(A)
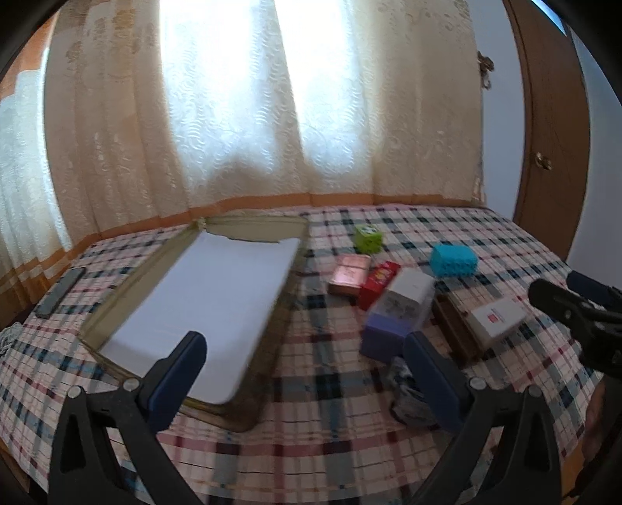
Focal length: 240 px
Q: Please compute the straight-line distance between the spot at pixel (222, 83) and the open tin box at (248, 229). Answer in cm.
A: 32.1
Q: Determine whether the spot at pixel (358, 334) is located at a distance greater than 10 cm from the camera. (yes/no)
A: yes
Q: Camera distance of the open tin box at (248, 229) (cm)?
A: 37.7
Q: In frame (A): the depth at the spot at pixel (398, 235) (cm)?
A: 39.6
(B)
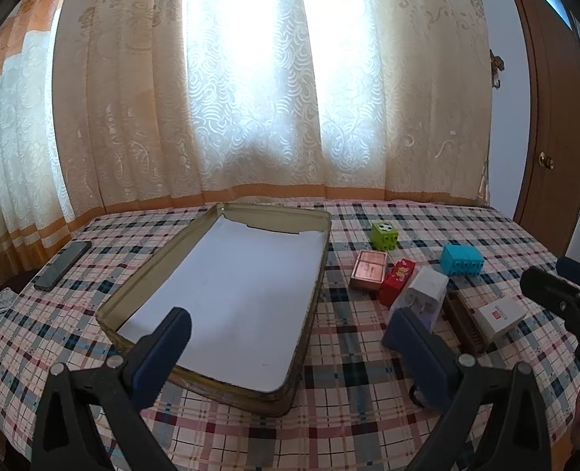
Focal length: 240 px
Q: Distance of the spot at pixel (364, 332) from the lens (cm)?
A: 22.6
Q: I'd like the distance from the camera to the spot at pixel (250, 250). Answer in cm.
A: 35.2
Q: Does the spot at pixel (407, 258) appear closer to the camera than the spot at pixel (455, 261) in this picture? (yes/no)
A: no
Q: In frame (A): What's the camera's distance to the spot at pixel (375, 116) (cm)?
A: 41.5
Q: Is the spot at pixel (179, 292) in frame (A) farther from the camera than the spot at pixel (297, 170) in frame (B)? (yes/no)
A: no
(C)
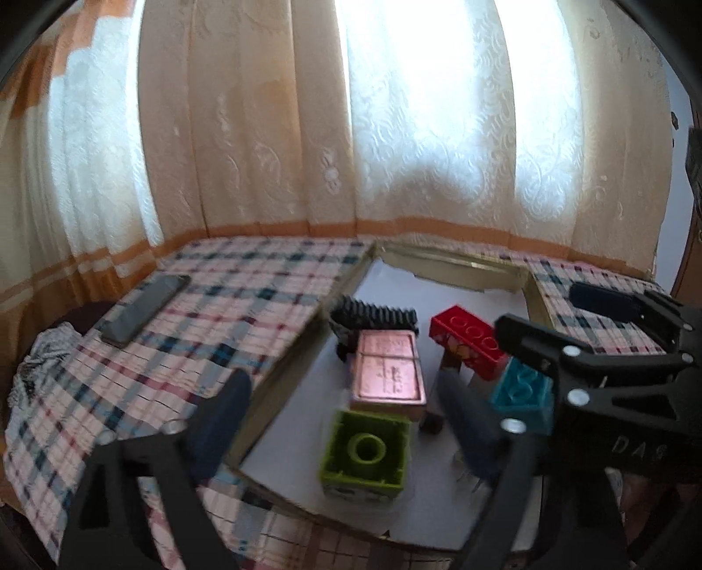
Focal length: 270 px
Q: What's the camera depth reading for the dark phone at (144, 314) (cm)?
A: 28.5
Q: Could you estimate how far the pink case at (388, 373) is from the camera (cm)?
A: 15.4
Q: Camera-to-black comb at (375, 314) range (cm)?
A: 20.3
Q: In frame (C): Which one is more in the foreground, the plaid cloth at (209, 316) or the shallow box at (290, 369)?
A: shallow box
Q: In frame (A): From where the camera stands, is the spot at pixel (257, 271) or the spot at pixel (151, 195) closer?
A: spot at pixel (257, 271)
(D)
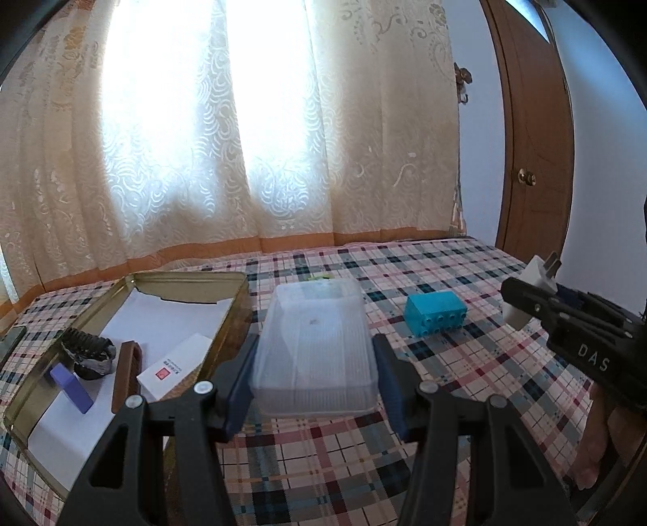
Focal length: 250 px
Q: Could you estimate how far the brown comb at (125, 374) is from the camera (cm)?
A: 15.3
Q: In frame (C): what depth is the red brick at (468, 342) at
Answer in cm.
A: 16.8
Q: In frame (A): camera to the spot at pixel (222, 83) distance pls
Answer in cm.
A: 35.7
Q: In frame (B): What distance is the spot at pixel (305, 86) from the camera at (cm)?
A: 40.0
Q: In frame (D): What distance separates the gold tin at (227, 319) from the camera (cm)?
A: 20.2
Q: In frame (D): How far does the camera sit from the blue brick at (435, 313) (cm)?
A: 23.4
